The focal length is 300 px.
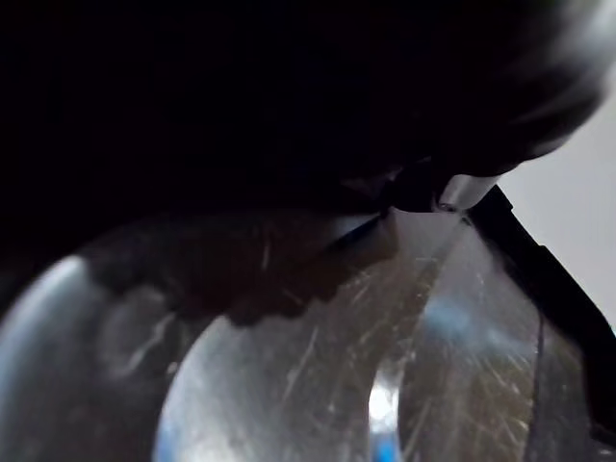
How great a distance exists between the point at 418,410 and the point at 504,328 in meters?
0.091

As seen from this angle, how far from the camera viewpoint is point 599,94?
0.200ft

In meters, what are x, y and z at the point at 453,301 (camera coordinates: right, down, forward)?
(0.064, 0.025, 0.138)

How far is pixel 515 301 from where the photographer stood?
0.164 metres

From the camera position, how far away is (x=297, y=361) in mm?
71

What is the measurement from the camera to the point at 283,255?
3.20 inches

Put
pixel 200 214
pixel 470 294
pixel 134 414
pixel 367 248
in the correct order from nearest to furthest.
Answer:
pixel 134 414 → pixel 200 214 → pixel 367 248 → pixel 470 294

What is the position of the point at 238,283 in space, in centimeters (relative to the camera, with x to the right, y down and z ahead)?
(-1.8, 0.9, 7.2)

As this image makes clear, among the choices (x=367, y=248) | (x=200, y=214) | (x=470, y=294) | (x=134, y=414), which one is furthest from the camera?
(x=470, y=294)

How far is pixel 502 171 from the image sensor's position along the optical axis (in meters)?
0.085

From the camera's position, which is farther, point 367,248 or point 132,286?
point 367,248

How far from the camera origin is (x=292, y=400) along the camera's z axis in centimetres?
6.6

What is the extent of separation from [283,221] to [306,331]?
0.030m

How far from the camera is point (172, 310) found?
2.47 inches

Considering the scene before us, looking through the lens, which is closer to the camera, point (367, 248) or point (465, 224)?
point (367, 248)

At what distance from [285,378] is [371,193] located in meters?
0.063

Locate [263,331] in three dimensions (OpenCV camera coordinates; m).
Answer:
(-0.012, 0.019, 0.069)

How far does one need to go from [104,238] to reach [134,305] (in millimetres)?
15

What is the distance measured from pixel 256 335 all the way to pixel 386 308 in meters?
0.053

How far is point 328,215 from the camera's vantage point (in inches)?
3.69

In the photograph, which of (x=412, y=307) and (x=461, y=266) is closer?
(x=412, y=307)

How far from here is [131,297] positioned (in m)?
0.060

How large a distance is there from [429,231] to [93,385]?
5.50 inches
